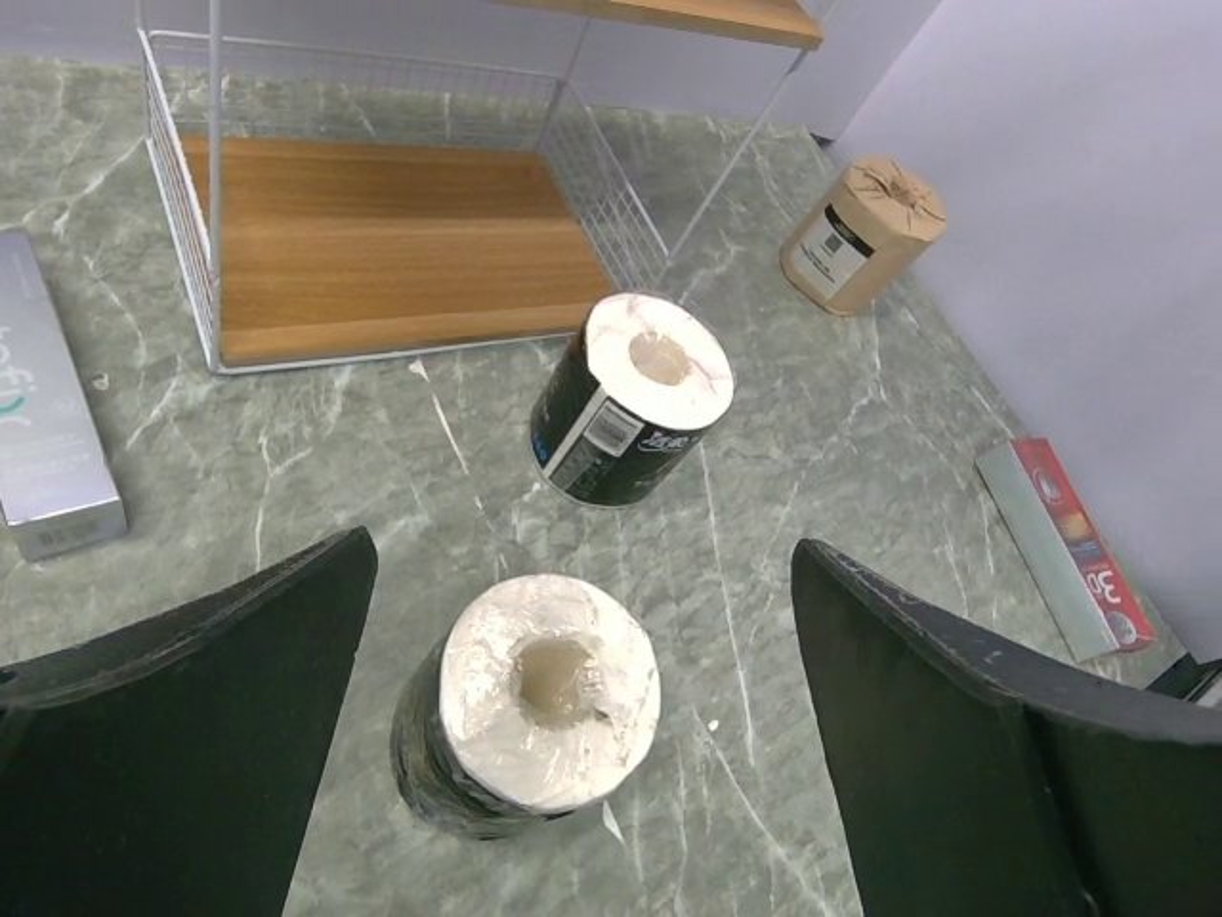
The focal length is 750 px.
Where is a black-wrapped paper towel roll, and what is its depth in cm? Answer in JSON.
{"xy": [527, 711], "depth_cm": 30.1}
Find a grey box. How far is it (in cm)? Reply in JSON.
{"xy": [62, 505], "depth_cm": 32.9}
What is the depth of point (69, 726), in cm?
6.7
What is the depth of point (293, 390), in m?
0.45
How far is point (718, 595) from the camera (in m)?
0.50
